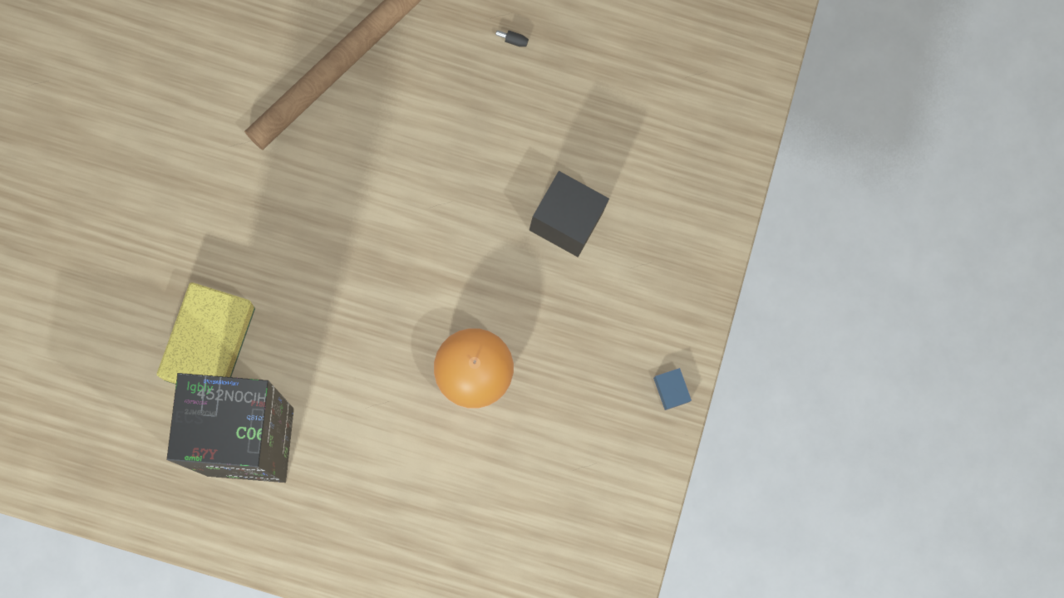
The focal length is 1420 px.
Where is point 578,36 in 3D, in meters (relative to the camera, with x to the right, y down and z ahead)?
(0.046, -0.260, 1.407)

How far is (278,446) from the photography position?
48.16 inches

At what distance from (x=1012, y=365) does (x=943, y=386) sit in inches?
4.34

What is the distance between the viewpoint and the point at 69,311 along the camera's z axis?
1.325 metres

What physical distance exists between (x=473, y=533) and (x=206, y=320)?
0.313 metres

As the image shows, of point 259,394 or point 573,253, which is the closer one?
point 259,394

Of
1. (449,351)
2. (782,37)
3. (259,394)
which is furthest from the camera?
(782,37)

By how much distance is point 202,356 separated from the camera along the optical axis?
129.2cm

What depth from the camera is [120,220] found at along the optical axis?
1344mm

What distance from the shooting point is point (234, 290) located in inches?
52.68

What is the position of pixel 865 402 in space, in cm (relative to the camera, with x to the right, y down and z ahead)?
(48.7, 15.1, 207.8)

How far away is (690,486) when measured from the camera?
2.039 m

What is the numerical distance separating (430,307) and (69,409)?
0.344 metres

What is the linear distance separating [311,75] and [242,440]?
0.405m

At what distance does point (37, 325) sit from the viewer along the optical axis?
132.0cm

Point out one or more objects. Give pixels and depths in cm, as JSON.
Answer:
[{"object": "box", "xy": [230, 428], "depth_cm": 111.5}, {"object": "sponge", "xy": [206, 334], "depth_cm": 129.6}]

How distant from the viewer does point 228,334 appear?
4.255 feet

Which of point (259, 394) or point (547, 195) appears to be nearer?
point (259, 394)
